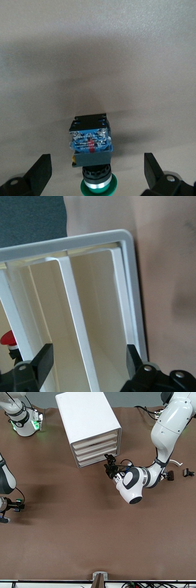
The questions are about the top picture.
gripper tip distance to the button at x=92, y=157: 1.2 in
